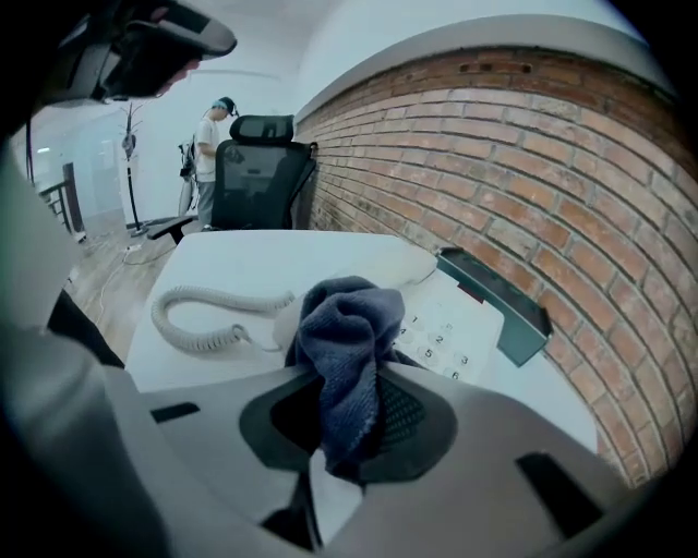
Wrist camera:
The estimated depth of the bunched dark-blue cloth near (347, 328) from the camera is 8.7 cm.
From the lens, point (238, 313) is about 16.1 cm away.
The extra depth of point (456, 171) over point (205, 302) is 20.5 cm.
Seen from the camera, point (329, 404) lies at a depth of 7.7 cm.
